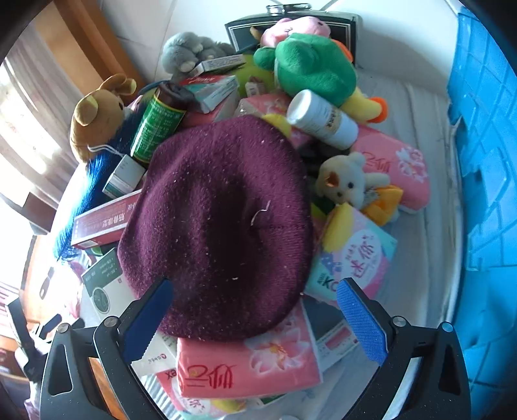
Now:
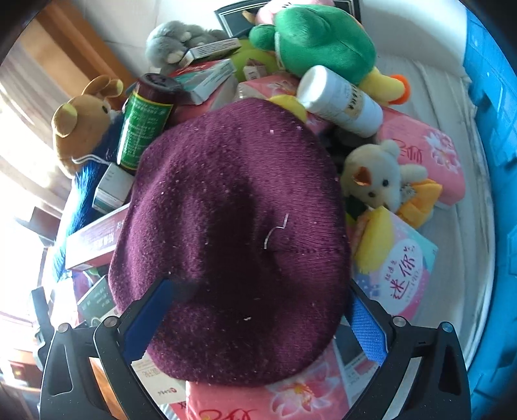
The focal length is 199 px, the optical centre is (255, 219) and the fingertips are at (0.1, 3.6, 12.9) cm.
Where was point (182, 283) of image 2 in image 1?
[187, 249]
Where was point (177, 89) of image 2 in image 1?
[190, 99]
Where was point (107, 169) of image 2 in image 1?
[122, 159]
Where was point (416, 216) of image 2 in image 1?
[380, 215]
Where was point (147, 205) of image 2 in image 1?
[160, 190]
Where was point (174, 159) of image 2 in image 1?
[186, 156]
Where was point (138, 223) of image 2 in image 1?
[152, 203]
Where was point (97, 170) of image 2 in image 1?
[109, 159]
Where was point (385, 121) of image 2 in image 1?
[360, 137]
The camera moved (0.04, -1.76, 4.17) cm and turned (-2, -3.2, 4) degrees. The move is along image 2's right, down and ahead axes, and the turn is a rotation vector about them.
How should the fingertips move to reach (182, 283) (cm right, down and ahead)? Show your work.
In image 1: (187, 249)
Lens distortion: too large to triangulate
Estimated depth: about 11.3 cm
Right of the camera: about -4.5 cm
Down from the camera: about 4.0 cm
From the fingertips = (right, down, depth) - fingertips = (-4.5, 4.0, 11.3) - (0.1, 3.6, 12.9) = (-4.6, 0.4, -1.6) cm
Would closing now pinch that exact spot? maybe
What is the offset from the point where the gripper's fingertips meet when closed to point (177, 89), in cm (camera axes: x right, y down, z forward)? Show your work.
In image 1: (190, 99)
Lens distortion: too large to triangulate
Estimated depth: about 15.2 cm
Right of the camera: about -7.6 cm
Down from the camera: about -12.6 cm
From the fingertips = (right, down, depth) - fingertips = (-7.6, -12.6, 15.2) - (0.1, 3.6, 12.9) = (-7.7, -16.2, 2.3) cm
Would closing now pinch that exact spot? no
